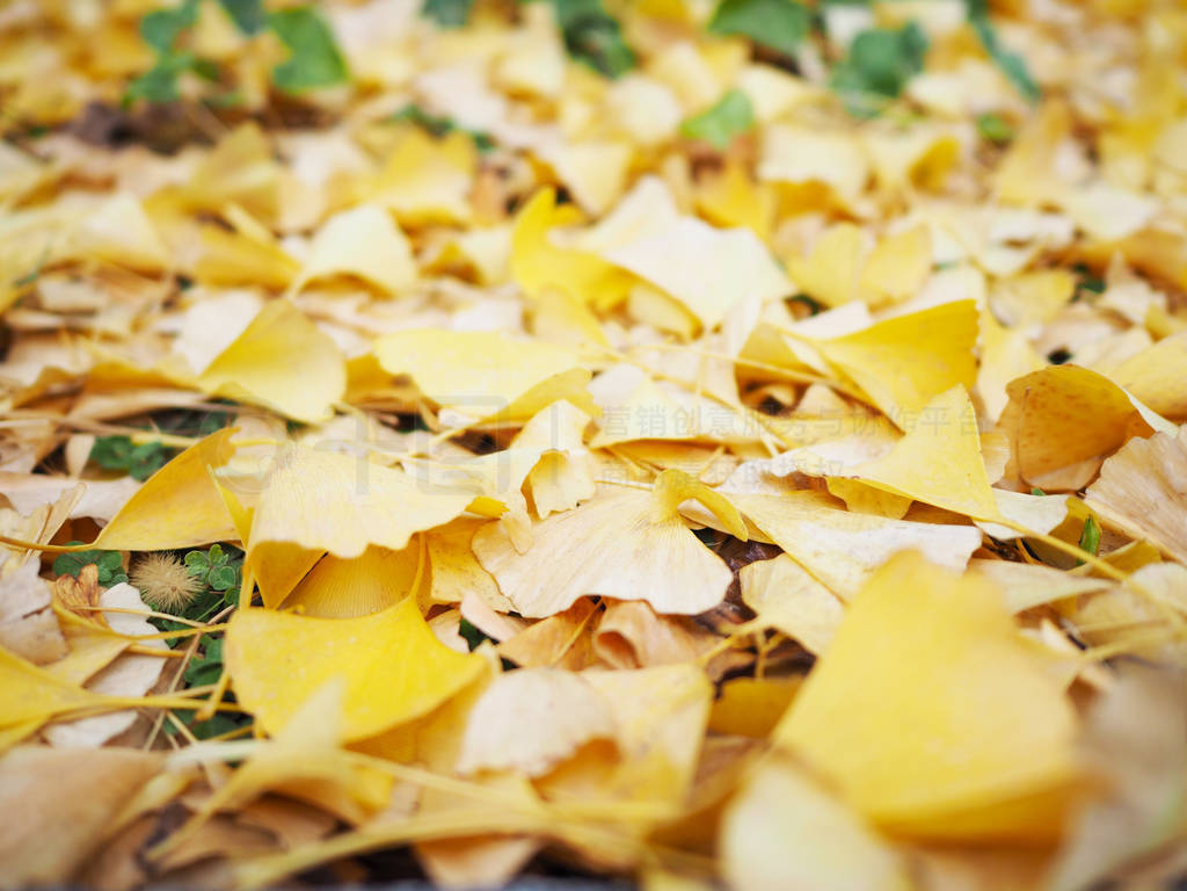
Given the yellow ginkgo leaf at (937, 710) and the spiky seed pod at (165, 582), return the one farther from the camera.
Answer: the spiky seed pod
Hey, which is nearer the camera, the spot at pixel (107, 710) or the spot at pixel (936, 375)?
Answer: the spot at pixel (107, 710)
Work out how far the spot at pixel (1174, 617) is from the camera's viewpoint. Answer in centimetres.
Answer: 20.0cm
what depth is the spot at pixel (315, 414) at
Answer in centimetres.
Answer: 27.0cm
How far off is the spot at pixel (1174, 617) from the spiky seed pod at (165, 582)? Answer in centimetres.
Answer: 22.0cm
